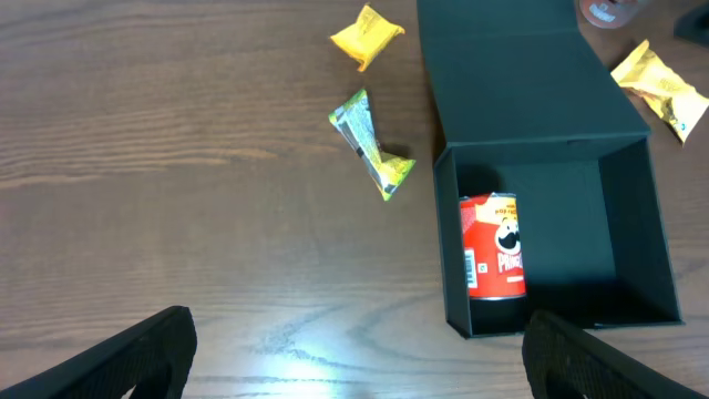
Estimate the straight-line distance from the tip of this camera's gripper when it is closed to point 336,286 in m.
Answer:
0.33

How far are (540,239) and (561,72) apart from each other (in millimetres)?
189

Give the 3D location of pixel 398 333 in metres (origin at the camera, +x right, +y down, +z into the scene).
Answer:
(0.046, 0.149, 0.403)

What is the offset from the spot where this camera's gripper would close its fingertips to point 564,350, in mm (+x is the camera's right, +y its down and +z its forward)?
(46, -1, -18)

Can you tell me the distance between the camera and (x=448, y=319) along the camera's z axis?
399mm

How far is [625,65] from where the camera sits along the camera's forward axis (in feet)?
1.37

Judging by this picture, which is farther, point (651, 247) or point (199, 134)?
point (199, 134)

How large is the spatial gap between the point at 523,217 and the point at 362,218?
18.7 cm

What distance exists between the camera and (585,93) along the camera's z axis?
1.226ft

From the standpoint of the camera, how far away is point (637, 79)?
0.41 metres

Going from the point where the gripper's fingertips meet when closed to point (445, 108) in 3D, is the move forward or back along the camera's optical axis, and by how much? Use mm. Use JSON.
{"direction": "forward", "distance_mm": 279}

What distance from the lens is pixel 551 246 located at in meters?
0.41

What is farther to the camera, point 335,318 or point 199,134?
point 199,134

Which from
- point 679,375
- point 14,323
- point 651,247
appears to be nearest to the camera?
point 651,247

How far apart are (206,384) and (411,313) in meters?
0.24

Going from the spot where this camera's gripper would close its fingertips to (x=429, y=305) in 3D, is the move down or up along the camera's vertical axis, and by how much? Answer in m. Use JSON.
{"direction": "down", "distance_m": 0.085}

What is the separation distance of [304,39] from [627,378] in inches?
18.75

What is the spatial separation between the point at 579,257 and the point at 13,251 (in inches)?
26.23

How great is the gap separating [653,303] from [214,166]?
0.49 meters

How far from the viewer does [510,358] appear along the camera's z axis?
0.40 metres

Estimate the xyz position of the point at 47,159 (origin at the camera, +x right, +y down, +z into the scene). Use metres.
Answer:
(-0.386, -0.051, 0.443)

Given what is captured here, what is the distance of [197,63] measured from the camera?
0.46m

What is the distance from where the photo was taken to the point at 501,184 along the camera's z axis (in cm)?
42.3

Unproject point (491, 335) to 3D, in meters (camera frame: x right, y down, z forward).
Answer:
(0.119, 0.120, 0.318)

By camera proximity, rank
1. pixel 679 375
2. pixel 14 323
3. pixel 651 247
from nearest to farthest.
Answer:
pixel 651 247
pixel 679 375
pixel 14 323

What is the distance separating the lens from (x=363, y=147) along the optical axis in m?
0.40
